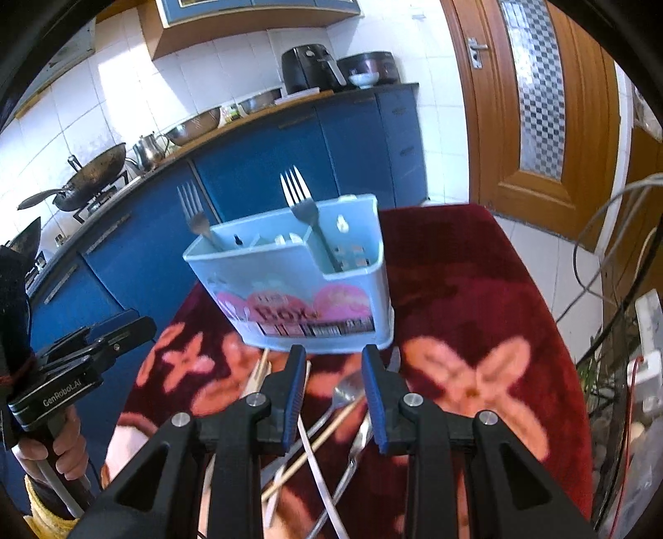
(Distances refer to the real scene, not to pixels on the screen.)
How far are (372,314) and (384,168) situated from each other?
1.103m

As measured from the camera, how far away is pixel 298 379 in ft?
0.320

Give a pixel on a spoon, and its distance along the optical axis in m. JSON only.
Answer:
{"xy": [346, 392], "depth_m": 0.217}

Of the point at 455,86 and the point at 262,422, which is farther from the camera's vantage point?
the point at 455,86

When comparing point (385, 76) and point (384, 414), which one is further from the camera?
point (385, 76)

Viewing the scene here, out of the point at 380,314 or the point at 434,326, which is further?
the point at 434,326

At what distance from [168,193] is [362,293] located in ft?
1.991

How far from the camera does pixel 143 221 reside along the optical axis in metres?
0.506

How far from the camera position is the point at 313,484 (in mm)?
168

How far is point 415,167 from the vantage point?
4.361 feet

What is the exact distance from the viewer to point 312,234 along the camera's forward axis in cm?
23.9

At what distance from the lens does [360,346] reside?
265mm

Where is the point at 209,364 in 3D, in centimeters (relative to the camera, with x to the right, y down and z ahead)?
(-16.2, 10.0, 29.8)

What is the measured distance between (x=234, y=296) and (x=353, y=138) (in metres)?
0.940

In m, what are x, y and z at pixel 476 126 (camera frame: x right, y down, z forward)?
(0.769, -0.866, 0.994)

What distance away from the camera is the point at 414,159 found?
1.290m

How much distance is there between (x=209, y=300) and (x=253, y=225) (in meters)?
0.215

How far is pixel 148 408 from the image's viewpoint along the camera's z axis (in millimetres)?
252
